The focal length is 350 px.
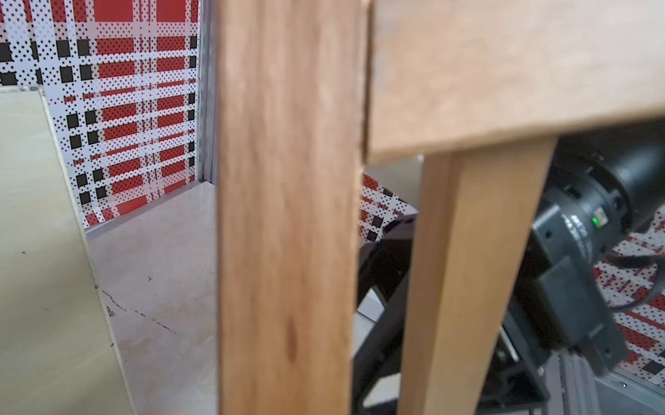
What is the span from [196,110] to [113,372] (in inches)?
23.89

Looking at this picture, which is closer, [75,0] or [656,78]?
[656,78]

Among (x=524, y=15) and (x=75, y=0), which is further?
(x=75, y=0)

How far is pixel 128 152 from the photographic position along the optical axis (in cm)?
62.6

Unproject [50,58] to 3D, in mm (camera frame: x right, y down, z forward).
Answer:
(-396, -197, 447)

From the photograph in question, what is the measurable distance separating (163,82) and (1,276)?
0.53 meters

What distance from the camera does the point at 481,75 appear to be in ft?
0.16

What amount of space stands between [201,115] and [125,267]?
1.226 ft

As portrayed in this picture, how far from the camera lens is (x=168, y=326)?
0.45 metres

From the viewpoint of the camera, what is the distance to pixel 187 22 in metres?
0.64

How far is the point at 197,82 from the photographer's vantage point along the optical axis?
28.27 inches

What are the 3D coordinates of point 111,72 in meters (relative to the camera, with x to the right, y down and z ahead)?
(-0.364, -0.209, 0.539)

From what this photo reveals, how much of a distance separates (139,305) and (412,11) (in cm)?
53.1

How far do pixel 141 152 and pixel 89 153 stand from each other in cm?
10.9

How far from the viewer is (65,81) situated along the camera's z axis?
476 millimetres

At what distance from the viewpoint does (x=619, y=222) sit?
0.17 m

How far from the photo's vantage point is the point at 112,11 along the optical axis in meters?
0.51

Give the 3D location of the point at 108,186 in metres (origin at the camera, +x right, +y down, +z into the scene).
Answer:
(-0.428, -0.039, 0.608)

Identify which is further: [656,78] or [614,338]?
[614,338]

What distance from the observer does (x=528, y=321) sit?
0.449 feet

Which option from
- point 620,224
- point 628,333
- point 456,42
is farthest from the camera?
point 628,333

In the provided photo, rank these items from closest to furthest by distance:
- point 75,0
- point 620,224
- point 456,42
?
1. point 456,42
2. point 620,224
3. point 75,0

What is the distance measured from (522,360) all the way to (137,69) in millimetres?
667
